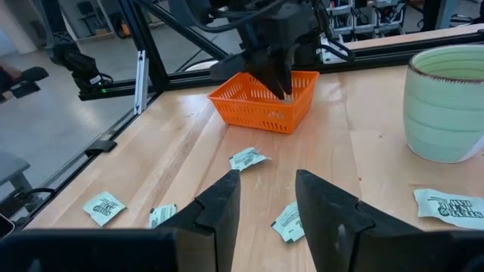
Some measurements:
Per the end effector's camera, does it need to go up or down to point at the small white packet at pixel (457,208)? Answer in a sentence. The answer is down.
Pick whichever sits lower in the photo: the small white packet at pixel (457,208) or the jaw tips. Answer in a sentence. In the photo, the small white packet at pixel (457,208) appears lower than the jaw tips.
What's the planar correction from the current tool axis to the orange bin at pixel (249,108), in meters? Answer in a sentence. It's 0.001 m to the left and 0.033 m down.
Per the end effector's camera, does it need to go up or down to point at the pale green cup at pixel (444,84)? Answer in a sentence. The answer is up.
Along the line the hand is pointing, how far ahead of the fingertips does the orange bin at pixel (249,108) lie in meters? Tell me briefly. 0.263 m.
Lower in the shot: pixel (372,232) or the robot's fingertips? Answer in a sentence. In the shot, pixel (372,232) appears lower than the robot's fingertips.
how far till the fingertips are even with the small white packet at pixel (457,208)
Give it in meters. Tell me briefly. Roughly 0.086 m ahead of the tips.
